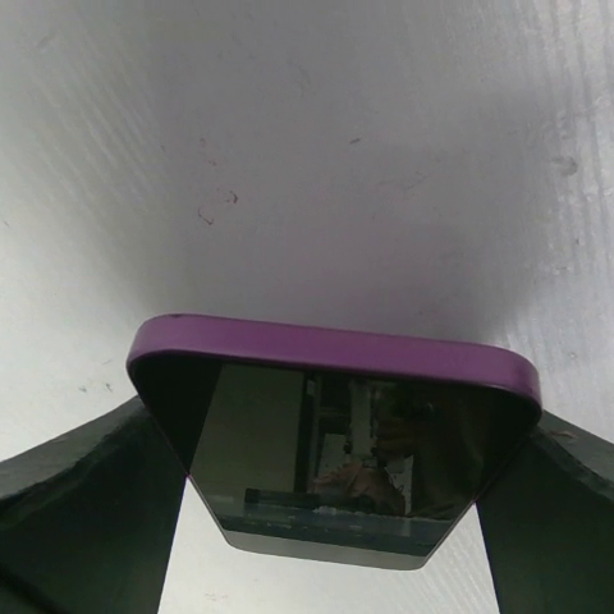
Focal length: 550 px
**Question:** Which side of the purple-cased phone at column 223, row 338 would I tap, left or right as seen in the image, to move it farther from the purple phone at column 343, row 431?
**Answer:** right

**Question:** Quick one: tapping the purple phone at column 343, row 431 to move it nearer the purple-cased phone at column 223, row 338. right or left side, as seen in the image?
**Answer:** right

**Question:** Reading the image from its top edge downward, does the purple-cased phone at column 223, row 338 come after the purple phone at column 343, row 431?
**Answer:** no

